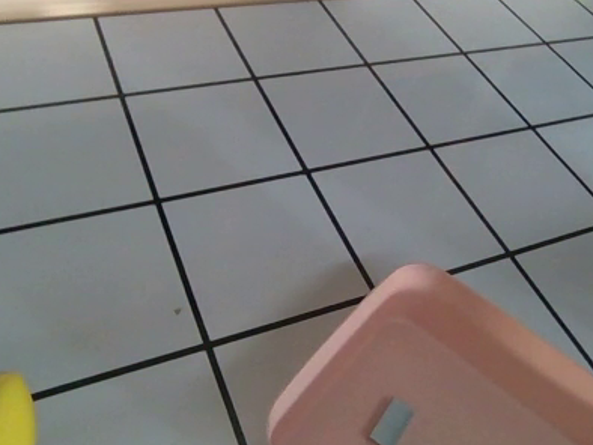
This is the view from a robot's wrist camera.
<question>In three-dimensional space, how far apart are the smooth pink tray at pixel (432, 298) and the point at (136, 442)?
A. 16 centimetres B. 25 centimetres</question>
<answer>A. 16 centimetres</answer>
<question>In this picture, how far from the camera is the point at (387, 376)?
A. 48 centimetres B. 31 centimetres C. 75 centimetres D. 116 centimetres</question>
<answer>B. 31 centimetres</answer>
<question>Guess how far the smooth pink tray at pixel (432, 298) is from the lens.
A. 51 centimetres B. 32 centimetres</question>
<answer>B. 32 centimetres</answer>
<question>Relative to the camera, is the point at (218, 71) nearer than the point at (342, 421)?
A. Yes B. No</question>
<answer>B. No</answer>
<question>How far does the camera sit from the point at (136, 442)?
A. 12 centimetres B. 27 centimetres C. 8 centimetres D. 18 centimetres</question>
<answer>B. 27 centimetres</answer>
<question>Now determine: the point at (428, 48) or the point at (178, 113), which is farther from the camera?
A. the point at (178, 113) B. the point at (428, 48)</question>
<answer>B. the point at (428, 48)</answer>
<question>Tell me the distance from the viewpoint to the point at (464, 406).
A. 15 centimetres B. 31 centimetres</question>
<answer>B. 31 centimetres</answer>
